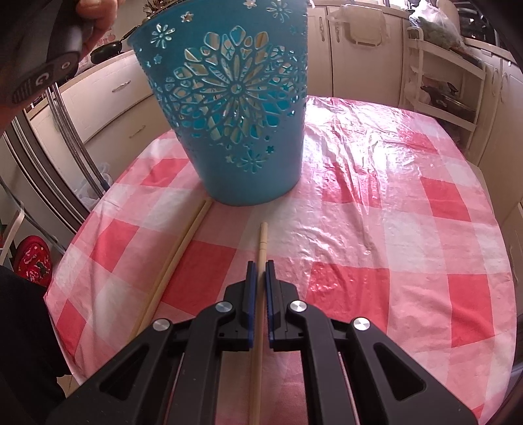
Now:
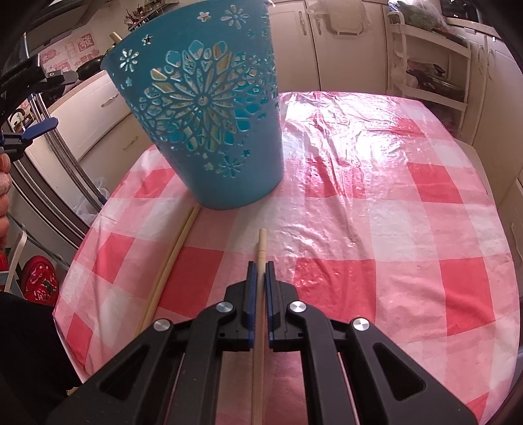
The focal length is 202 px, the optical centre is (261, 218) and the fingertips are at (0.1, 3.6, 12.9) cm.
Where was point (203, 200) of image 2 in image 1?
[216, 194]
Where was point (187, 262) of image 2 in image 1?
[196, 256]
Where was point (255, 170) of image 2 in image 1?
[275, 168]
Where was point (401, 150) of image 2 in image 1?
[415, 164]
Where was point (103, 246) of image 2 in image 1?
[103, 231]
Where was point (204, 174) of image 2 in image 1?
[222, 167]
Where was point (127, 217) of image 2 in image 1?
[132, 205]
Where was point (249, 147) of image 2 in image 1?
[274, 144]
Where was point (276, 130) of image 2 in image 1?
[300, 130]
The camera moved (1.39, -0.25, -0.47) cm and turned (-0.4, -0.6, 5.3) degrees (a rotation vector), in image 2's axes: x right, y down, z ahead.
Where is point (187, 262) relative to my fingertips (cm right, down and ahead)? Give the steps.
Same point in image 1: (196, 256)
Lens distortion: too large to triangulate
Depth by eye ≈ 15.2 cm
Right of the camera ≈ -5.9 cm
Down from the camera ≈ 3.5 cm
From the fingertips = (right, down, depth) - fingertips = (-5.9, 3.5, 15.2) - (0.1, 3.6, 12.9) = (-6.0, -0.1, 2.3) cm
If I closed now, would that point be between the fingertips? no
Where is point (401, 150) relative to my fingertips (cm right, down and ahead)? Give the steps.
Same point in image 1: (415, 164)
Lens distortion: too large to triangulate
Depth by eye ≈ 17.7 cm
Right of the camera ≈ 15.8 cm
Down from the camera ≈ -7.7 cm
From the fingertips = (right, down, depth) - fingertips = (15.8, -7.7, 17.7) - (0.1, 3.6, 12.9) = (15.7, -11.3, 4.8) cm
If I closed now, would that point be between the fingertips? no
